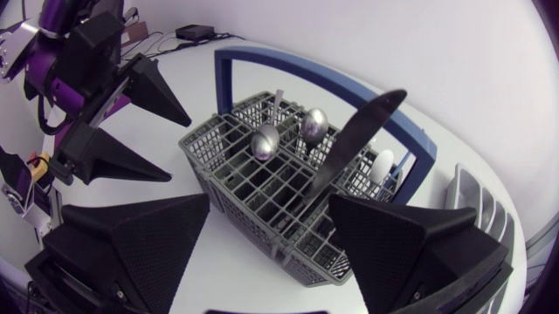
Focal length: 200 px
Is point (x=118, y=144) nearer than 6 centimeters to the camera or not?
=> no
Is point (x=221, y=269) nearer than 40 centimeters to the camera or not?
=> yes
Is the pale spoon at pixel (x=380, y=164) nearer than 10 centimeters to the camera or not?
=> no
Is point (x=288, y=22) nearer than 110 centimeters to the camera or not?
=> yes
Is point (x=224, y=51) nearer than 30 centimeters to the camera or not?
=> yes
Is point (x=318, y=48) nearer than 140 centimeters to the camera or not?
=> yes
